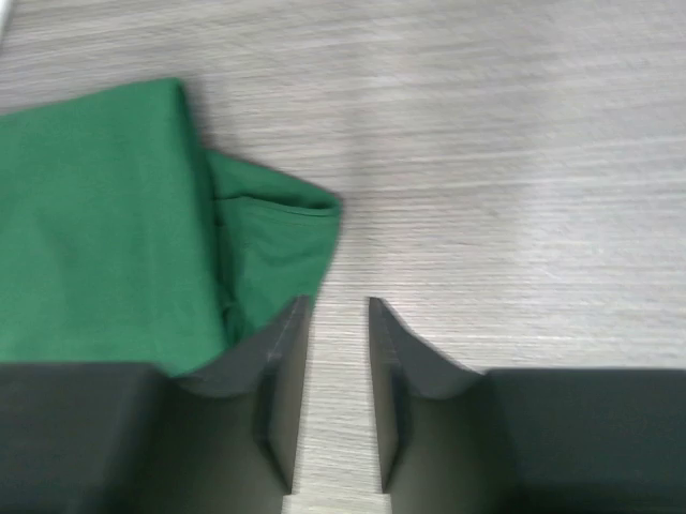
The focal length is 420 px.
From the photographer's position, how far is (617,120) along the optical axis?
197mm

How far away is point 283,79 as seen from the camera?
0.224 meters

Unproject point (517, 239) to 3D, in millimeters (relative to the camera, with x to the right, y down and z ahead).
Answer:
(90, -9, 219)

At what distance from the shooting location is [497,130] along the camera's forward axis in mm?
209

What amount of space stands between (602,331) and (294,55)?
21.9 centimetres

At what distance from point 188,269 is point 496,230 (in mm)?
168

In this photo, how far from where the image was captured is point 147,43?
0.234 meters

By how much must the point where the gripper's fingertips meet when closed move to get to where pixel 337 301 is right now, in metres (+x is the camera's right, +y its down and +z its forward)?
(-0.002, 0.008, 0.099)

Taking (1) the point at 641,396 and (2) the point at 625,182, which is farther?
(2) the point at 625,182

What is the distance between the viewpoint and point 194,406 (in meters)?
0.045

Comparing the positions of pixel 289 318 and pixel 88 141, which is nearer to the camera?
pixel 289 318

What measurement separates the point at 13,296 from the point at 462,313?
27.1 centimetres

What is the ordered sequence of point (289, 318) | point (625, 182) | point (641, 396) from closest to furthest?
point (641, 396) → point (289, 318) → point (625, 182)

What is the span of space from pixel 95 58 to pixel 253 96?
100 millimetres

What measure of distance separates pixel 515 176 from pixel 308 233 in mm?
113

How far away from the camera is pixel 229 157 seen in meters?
0.236

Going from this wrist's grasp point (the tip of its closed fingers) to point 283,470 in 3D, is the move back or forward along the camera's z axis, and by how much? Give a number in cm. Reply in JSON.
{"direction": "back", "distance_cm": 6.1}

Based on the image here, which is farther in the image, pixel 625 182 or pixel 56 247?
pixel 56 247

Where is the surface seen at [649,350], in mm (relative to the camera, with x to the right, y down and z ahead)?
(161, 50, 219)

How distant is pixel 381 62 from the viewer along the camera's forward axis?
212 mm

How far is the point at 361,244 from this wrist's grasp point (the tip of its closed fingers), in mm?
92

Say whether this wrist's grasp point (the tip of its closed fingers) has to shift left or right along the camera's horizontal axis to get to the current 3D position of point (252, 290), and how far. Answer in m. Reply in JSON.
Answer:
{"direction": "left", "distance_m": 0.051}

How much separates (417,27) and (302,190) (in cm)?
10.0

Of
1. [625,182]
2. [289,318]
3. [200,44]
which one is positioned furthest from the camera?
[200,44]

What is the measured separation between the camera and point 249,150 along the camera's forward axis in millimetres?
237

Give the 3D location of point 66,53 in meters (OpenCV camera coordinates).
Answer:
(-0.163, -0.120, 0.244)

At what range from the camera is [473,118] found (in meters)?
0.210
